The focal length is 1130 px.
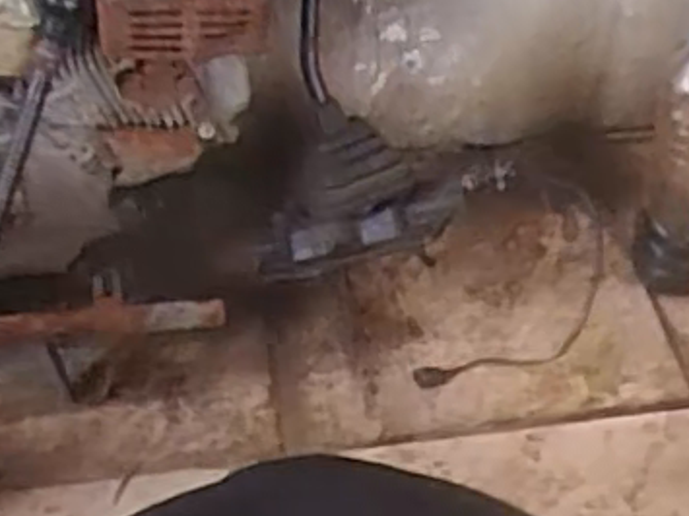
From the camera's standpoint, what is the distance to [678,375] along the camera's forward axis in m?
1.085

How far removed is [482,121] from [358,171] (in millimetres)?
300

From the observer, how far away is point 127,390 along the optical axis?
108.3 cm

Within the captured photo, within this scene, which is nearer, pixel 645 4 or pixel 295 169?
pixel 295 169

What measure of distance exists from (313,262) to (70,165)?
9.79 inches

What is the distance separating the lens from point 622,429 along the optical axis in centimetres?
104.2

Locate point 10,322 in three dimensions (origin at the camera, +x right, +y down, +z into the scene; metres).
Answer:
(-0.288, 0.056, 0.997)

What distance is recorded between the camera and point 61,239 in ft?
3.386

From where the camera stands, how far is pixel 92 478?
40.28 inches

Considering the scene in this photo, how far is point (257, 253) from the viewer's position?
3.721 ft

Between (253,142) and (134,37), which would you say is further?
(253,142)

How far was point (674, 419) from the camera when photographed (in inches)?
41.34

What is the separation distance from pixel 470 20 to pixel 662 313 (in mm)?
379

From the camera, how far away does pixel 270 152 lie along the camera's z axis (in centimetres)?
109.0

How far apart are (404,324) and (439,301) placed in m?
0.050

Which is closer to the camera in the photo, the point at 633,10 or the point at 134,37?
the point at 134,37

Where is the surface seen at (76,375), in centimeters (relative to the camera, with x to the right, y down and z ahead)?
(-25.2, 11.1, 108.6)

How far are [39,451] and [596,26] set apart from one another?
0.736 m

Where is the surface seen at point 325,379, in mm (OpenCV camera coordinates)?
(-19, 117, 1096)

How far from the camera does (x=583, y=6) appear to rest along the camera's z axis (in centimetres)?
122.5

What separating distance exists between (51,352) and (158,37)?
33.0 cm

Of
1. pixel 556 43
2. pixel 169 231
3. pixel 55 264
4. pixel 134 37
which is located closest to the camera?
pixel 134 37

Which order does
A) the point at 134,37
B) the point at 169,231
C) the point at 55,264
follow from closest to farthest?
the point at 134,37, the point at 55,264, the point at 169,231
